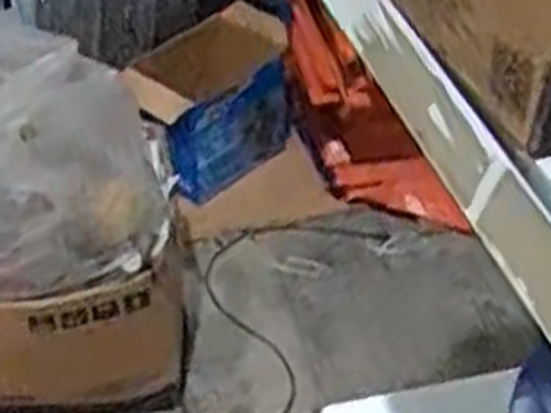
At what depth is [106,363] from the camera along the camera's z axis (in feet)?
4.94

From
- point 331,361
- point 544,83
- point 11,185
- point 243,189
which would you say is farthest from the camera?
point 243,189

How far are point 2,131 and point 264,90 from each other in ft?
2.05

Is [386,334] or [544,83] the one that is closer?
[544,83]

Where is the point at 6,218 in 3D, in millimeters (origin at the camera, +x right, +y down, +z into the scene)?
(-326, 14, 1313)

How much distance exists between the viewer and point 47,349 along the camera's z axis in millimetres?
1454

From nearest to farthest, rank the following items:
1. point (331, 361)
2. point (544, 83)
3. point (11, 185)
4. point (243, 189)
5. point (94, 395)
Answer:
point (544, 83) < point (11, 185) < point (94, 395) < point (331, 361) < point (243, 189)

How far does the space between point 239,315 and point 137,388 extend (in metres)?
0.29

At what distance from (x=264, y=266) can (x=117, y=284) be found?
0.48 m

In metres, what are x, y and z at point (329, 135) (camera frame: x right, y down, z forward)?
(0.091, -0.121, 1.890)

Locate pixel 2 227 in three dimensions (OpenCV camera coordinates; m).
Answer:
(-0.331, 0.025, 1.314)

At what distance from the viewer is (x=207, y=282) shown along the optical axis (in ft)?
5.74

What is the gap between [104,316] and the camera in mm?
1438

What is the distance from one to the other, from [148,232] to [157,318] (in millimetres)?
140

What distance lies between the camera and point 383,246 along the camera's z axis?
73.59 inches

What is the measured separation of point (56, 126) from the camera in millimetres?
1424

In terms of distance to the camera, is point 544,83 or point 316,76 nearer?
point 544,83

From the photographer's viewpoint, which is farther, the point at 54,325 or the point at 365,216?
the point at 365,216

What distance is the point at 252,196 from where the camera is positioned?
1.92 m

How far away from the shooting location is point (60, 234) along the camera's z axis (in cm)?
130.5

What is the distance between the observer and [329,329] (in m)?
1.80

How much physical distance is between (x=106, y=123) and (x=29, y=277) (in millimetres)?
242

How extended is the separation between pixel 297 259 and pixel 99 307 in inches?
19.79
